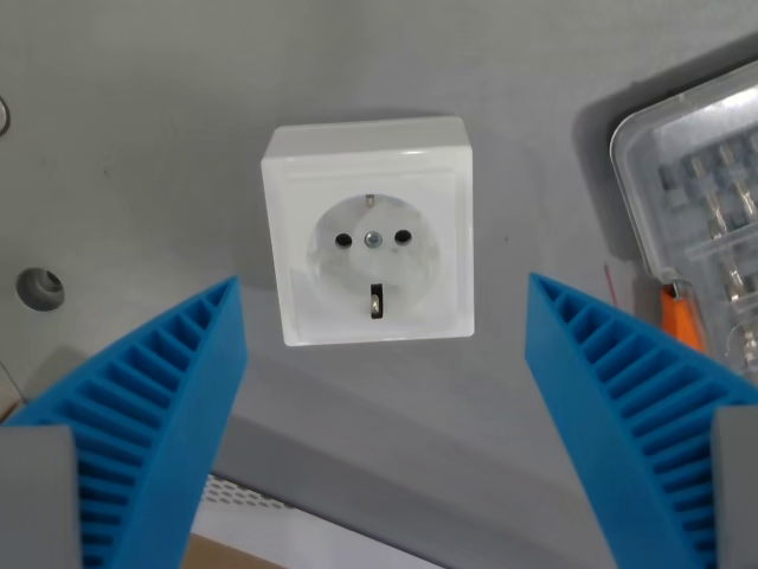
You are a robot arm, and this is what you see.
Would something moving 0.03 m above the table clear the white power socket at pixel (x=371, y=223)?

no

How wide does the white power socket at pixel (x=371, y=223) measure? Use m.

about 0.060 m

